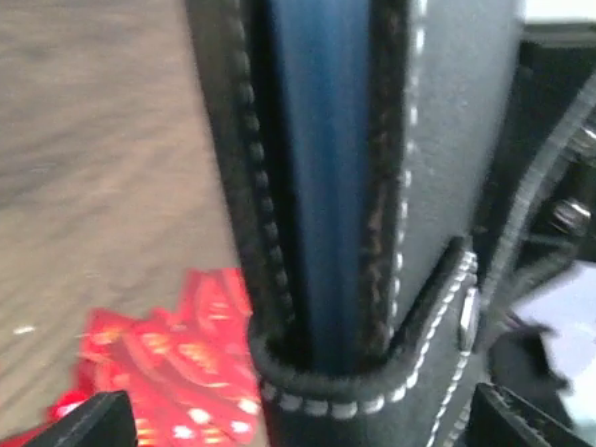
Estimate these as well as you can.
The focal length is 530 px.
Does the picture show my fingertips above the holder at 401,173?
no
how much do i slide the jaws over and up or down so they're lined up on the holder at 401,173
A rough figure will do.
right: 1cm, up: 6cm
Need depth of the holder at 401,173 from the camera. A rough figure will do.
5cm
